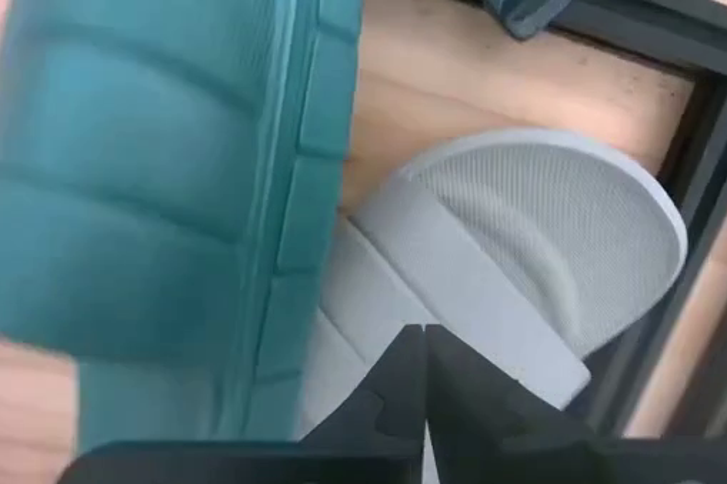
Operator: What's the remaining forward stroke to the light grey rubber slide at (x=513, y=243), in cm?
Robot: 6.4
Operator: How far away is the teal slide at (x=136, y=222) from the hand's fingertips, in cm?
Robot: 6.6
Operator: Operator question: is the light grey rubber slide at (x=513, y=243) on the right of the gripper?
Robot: yes
